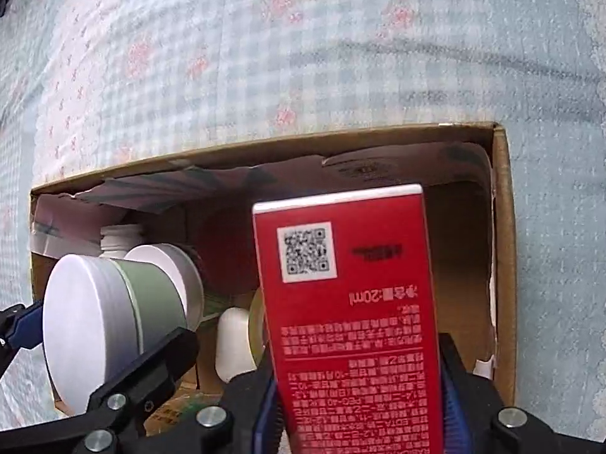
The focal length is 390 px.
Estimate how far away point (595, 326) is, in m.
0.181
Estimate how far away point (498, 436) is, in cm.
7.2
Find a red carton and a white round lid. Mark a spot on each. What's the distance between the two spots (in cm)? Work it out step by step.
Red carton: pixel (345, 262), depth: about 9.2 cm
White round lid: pixel (89, 322), depth: about 11.9 cm
Gap in the image plane: about 10.0 cm
Depth gap = 11.9 - 9.2 = 2.7 cm
Straight-line distance = sqrt(gap in the image plane^2 + depth gap^2) = sqrt(10.0^2 + 2.7^2) = 10.4 cm
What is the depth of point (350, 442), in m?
0.094
